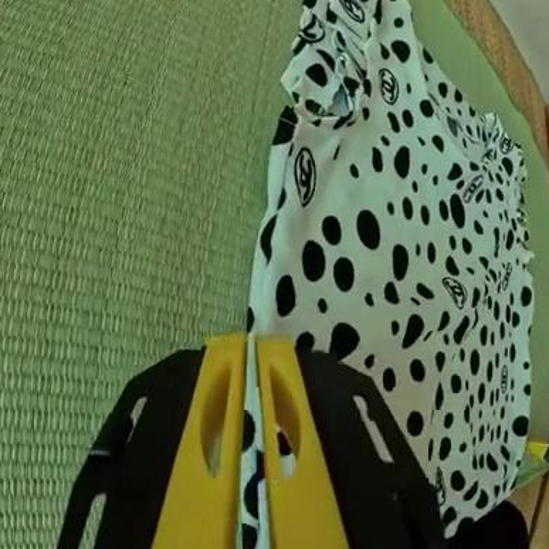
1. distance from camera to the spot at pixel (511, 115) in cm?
72.1 cm
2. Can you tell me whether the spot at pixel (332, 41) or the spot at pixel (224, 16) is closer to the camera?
the spot at pixel (224, 16)
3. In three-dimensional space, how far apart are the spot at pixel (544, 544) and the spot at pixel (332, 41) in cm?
195.2 cm
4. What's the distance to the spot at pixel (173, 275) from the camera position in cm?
22.1 cm
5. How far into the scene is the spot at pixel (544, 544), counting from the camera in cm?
122.3 cm
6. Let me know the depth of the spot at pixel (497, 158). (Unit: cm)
59.5 cm
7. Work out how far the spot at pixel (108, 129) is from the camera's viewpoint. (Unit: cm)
20.3 cm
